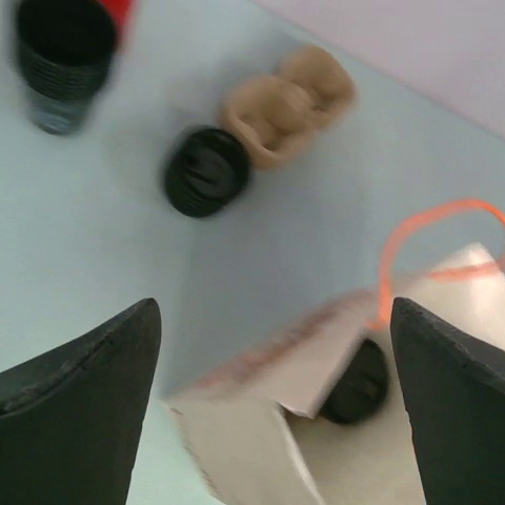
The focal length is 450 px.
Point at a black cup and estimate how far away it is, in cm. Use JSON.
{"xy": [65, 47], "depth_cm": 42.0}
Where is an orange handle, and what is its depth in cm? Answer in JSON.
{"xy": [430, 216], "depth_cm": 72.0}
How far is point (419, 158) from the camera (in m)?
0.763
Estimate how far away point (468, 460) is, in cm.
8.9
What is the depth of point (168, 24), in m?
0.605
